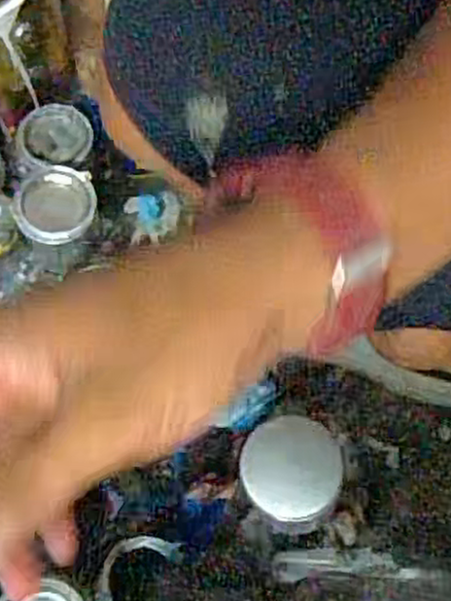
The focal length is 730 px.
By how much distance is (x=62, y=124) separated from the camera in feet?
2.323

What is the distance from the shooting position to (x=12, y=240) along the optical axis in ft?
2.202

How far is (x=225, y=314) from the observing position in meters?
0.226

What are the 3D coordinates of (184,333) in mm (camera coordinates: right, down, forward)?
(-13, 10, 222)

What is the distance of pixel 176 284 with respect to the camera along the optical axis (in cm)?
22.5

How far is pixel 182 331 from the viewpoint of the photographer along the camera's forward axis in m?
0.222

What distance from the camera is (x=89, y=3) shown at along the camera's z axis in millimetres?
745

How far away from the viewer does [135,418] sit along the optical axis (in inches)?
8.35

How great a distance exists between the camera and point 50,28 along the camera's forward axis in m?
0.742

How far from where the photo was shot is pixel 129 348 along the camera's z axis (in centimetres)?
21.7

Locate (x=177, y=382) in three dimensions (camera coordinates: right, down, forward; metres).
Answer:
(-0.015, 0.025, 0.219)
